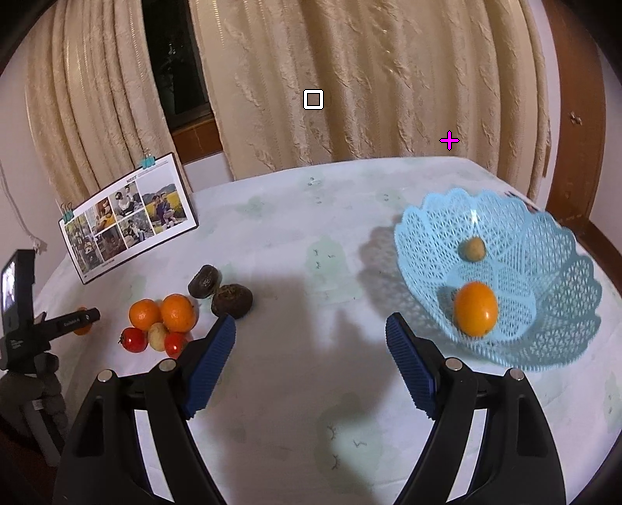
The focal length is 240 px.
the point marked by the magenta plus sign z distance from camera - 24.3 inches
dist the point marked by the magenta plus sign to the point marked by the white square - 18.0 inches
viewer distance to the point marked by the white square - 22.9 inches
